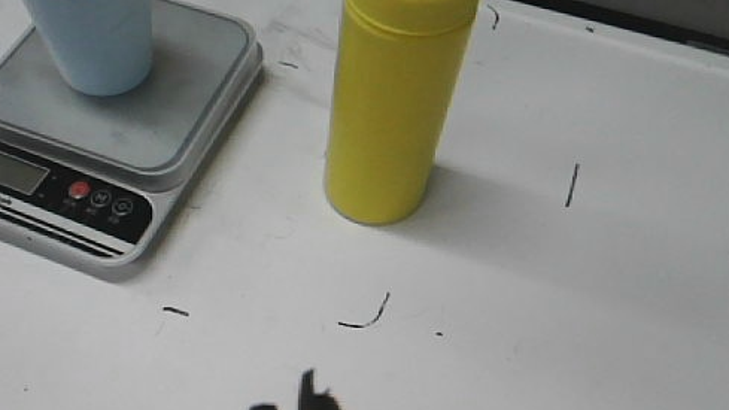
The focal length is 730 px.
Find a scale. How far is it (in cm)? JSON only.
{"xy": [58, 170], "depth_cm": 43.7}
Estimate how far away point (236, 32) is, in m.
0.48
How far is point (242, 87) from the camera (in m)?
0.48
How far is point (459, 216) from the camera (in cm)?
45.1
